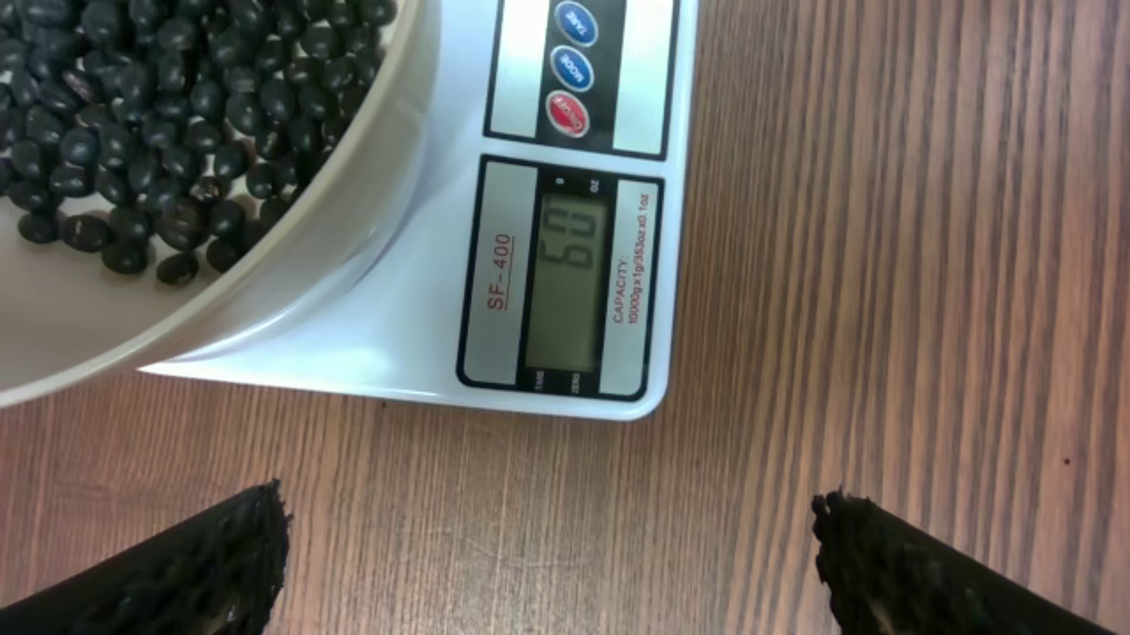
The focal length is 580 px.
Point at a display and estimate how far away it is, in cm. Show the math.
Position in the image: (567, 297)
Edge pixels: (559, 370), (577, 196)
Size in pixels = √((577 − 559)² + (370 − 196)²) = 175 px
Physical size ≈ 5.1 cm
Depth = focal length × physical size ÷ size in pixels = 580 × 5.1 ÷ 175 = 16.9 cm
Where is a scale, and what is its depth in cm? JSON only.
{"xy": [507, 311], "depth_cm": 16.5}
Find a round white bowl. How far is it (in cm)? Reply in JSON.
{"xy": [92, 320], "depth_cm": 13.7}
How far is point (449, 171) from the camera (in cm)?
16.5
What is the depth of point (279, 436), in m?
0.183
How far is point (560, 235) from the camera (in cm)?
16.8
